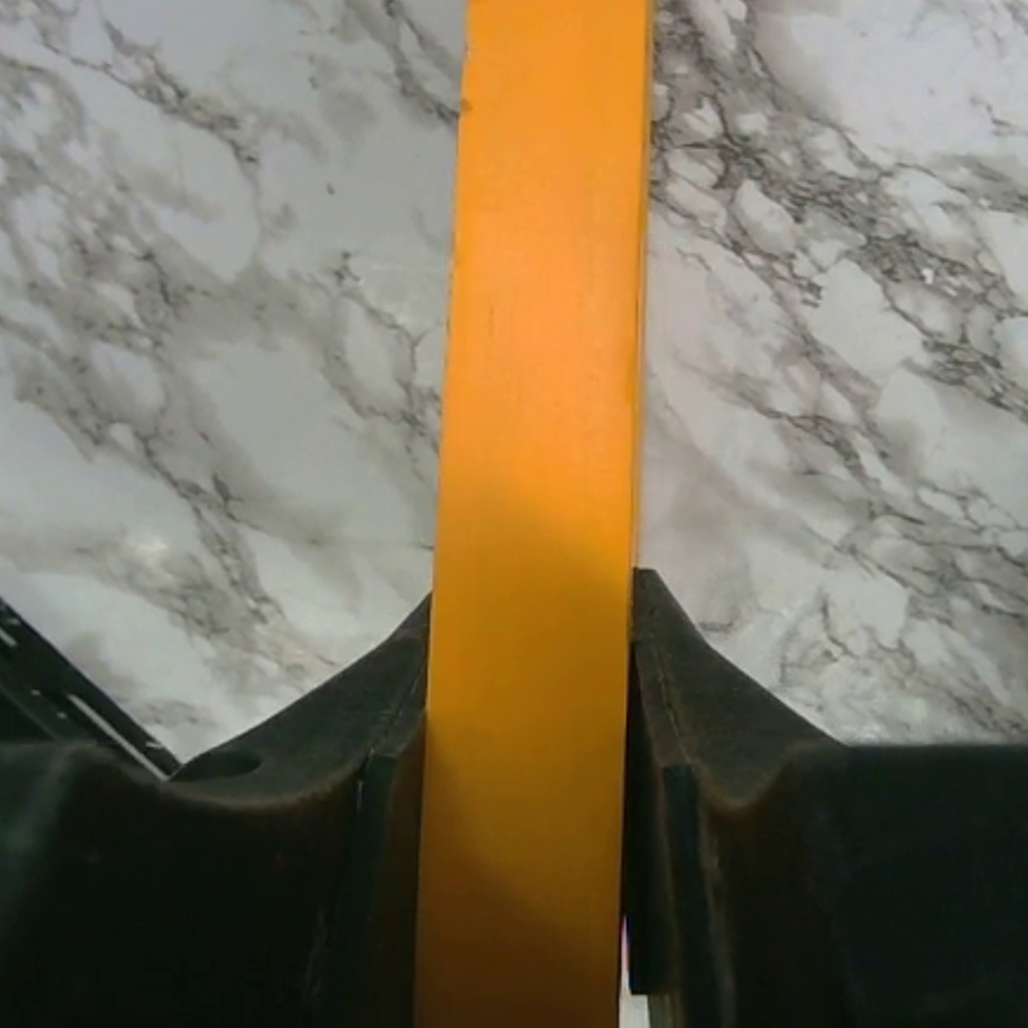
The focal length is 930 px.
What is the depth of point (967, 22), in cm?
46.0
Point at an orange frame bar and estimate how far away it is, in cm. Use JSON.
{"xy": [518, 944], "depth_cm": 8.8}
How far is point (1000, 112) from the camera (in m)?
0.46
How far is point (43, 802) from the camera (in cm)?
3.4
